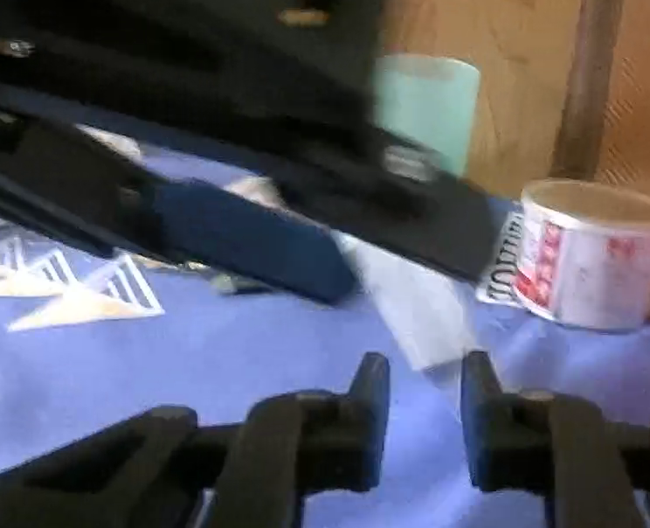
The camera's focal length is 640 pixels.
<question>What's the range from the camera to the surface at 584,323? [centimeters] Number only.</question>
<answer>28.6</answer>
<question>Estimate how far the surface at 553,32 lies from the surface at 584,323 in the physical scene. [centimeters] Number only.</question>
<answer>31.4</answer>
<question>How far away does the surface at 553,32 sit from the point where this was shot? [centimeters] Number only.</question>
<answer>49.7</answer>
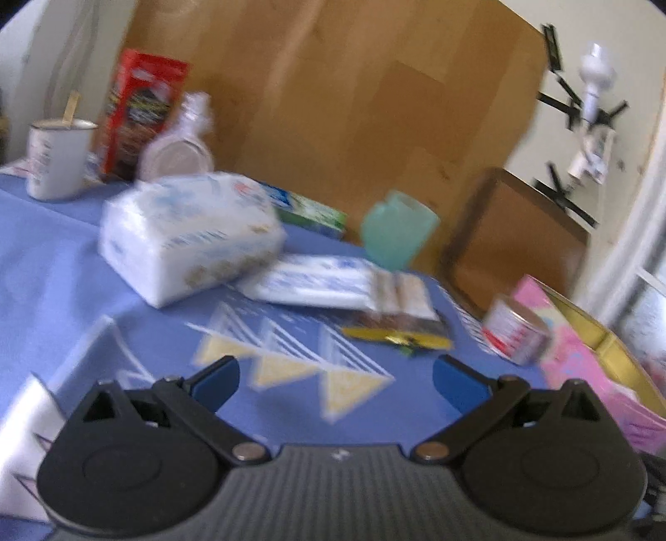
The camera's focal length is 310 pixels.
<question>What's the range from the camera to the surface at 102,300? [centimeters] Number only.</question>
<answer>16.2</answer>
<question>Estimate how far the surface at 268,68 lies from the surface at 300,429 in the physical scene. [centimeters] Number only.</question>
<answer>49.3</answer>
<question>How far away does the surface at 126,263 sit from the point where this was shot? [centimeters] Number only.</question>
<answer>18.1</answer>
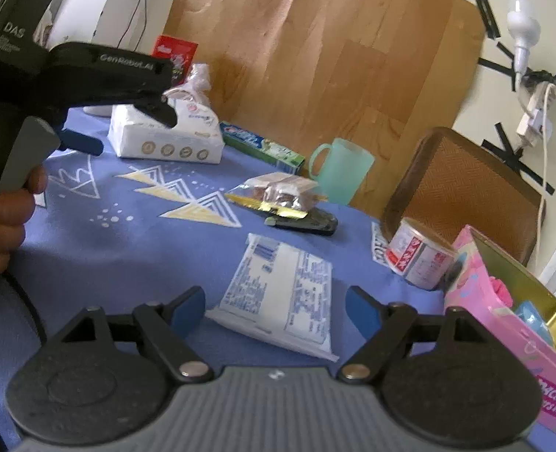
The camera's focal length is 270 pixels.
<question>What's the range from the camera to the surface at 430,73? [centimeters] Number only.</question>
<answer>41.0</answer>
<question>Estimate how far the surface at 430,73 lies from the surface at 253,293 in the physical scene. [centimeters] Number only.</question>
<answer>51.6</answer>
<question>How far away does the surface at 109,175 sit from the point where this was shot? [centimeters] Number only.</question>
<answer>23.9</answer>
